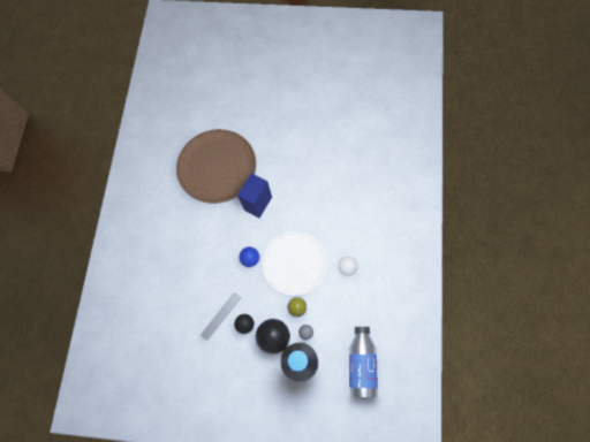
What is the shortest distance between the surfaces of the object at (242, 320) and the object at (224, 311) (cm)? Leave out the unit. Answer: 2.1
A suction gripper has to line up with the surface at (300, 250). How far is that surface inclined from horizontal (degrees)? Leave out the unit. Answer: 0
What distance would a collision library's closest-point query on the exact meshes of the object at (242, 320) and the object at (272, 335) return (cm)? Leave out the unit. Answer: 1.1
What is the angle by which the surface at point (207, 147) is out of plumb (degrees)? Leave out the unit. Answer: 89
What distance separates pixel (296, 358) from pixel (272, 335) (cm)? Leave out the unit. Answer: 13.8
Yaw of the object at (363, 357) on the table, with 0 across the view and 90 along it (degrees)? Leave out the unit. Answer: 89
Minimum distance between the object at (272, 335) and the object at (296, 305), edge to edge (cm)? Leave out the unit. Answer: 2.1
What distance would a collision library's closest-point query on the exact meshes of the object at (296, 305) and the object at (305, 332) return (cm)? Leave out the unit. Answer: 1.6
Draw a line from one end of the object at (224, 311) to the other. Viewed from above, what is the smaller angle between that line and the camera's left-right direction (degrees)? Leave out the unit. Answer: 53
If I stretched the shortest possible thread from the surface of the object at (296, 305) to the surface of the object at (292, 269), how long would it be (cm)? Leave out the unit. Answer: 0.7
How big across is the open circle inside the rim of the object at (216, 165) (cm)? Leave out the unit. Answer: 17.1
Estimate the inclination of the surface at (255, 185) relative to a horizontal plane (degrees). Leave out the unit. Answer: 1
